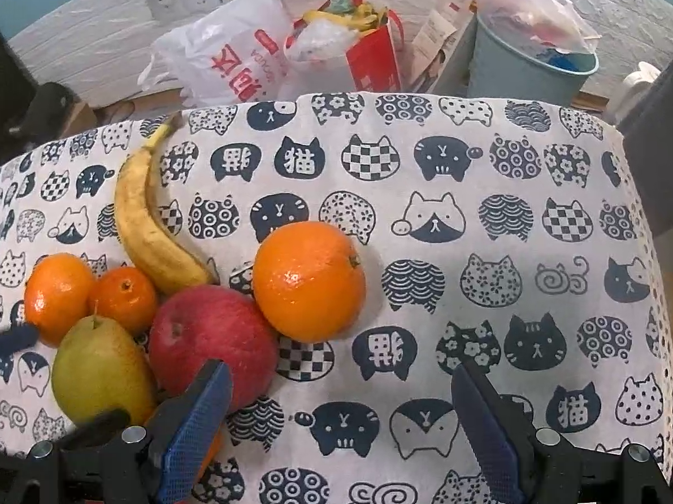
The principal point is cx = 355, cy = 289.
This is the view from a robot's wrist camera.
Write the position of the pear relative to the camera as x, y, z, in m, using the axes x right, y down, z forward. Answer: -0.123, 0.047, 0.143
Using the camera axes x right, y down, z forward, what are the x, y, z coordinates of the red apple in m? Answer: -0.060, 0.029, 0.152
